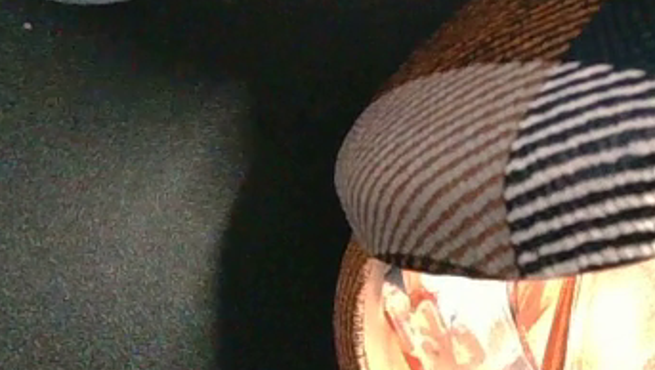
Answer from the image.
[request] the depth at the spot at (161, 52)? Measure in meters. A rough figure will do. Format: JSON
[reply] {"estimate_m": 0.10}
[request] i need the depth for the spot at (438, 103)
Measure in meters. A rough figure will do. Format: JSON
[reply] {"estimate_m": 0.07}
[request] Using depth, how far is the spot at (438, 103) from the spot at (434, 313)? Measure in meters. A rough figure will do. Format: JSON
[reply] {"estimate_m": 0.04}
